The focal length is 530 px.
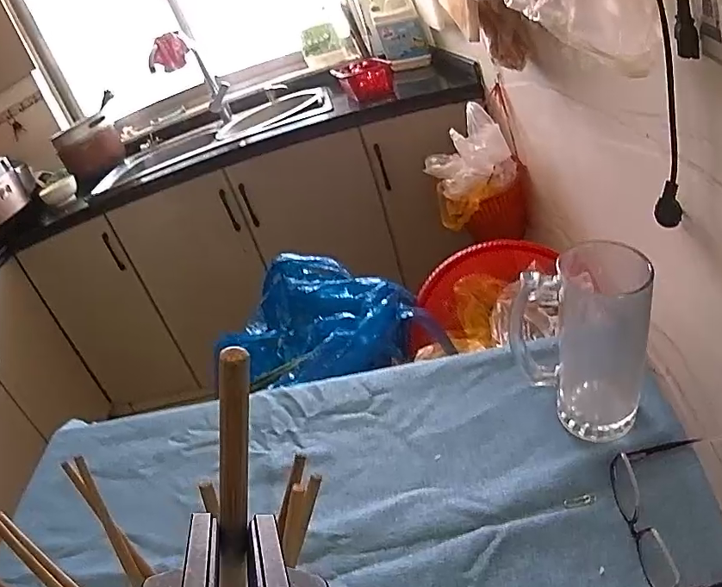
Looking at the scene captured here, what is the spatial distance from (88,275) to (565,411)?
142.1cm

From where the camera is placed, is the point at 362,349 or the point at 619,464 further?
the point at 362,349

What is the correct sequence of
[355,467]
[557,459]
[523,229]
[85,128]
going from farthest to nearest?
[85,128], [523,229], [355,467], [557,459]

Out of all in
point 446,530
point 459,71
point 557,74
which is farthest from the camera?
point 459,71

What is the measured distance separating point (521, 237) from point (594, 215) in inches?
16.42

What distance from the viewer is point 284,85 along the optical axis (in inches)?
63.96

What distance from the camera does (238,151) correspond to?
1311 mm

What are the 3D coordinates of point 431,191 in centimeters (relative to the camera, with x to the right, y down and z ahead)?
(19.4, -27.2, 139.7)

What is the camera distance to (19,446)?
3.871 ft

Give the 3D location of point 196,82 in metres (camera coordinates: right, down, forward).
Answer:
(-0.554, -0.799, 1.784)

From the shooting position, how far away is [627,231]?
2.345 ft

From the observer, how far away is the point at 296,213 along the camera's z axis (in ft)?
4.62

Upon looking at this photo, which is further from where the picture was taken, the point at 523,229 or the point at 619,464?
the point at 523,229

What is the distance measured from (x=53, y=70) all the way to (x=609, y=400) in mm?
2040

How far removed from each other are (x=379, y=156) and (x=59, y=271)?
99.5 centimetres

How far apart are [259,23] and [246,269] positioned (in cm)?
92.2

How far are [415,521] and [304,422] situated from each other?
17.0 cm

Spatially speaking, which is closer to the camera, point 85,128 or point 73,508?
point 73,508

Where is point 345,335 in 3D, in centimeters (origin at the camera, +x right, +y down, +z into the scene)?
(-2.1, 5.8, 72.5)

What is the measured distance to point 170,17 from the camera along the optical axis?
1.64m

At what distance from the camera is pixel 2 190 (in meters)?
1.32

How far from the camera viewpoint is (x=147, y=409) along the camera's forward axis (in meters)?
1.75

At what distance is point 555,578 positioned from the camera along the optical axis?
1.075 feet
